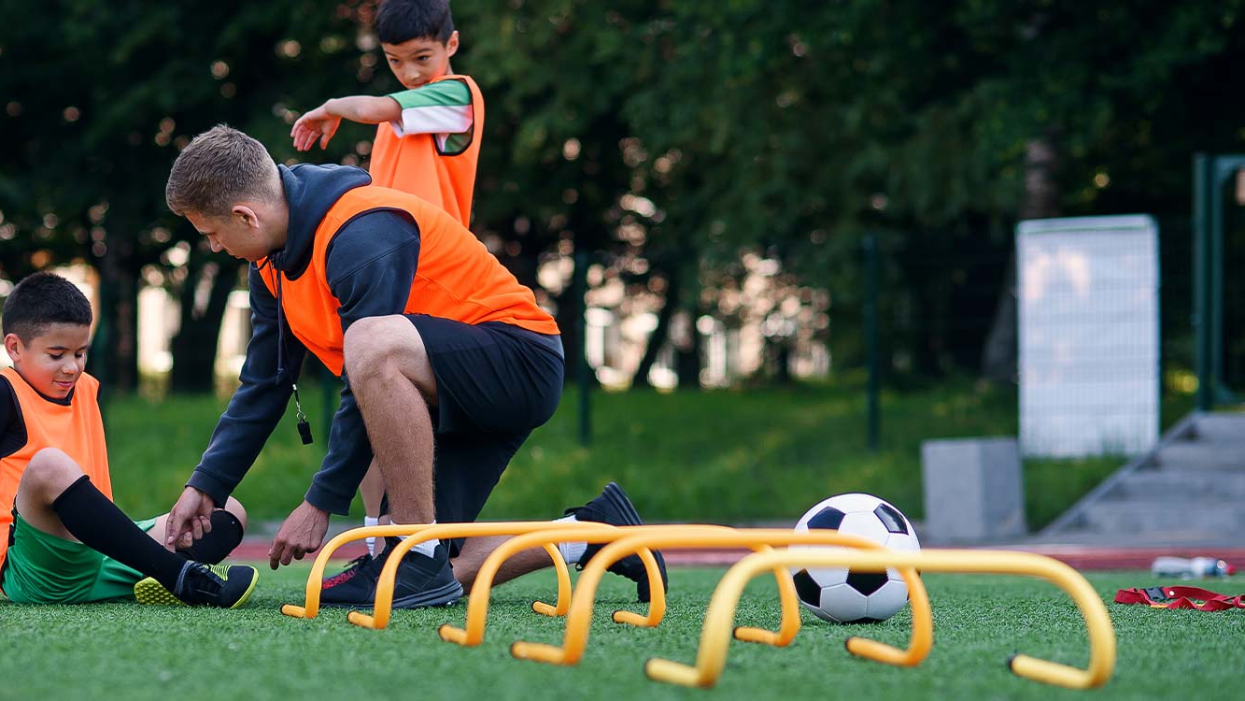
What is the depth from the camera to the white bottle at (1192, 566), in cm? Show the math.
Opposite edges: (1150, 568), (1235, 568)
Physical size across the line of sight ≈ 37.4 cm
Size in pixels = 1235 - 1150 = 85 px
Focal length ≈ 3320 px
Distance from the camera = focal length · physical size / size in pixels = 3320 · 37.4 / 85 = 1460.8 cm
